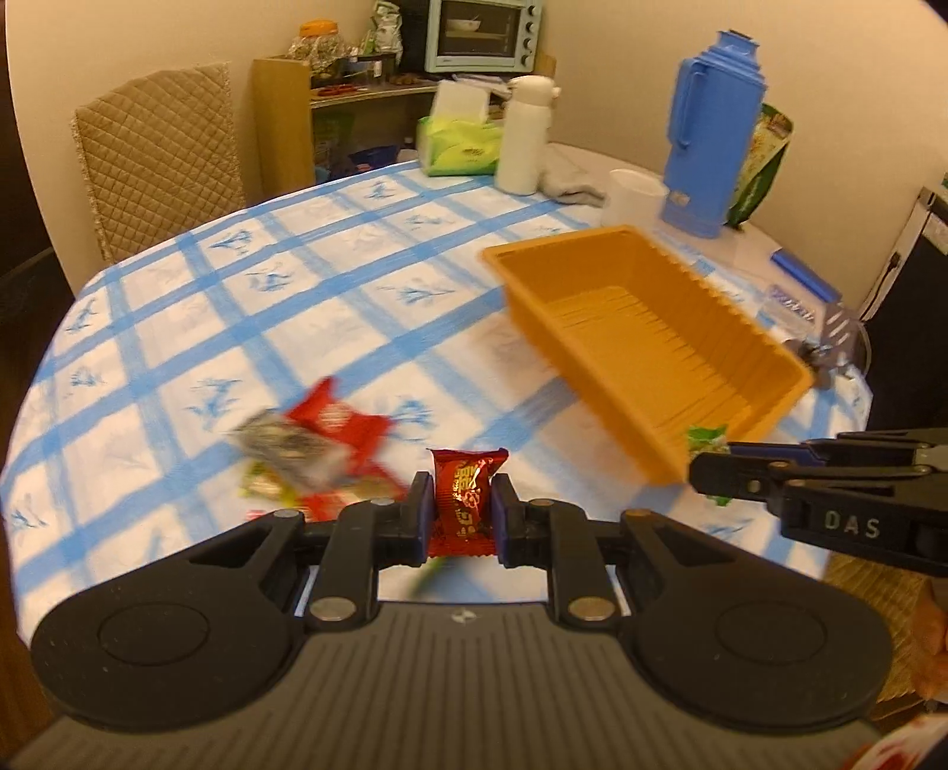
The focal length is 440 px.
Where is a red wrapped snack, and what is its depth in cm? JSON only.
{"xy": [466, 498], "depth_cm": 14.0}
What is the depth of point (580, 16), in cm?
104.7
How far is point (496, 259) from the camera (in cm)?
38.5
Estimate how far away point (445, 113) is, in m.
0.62
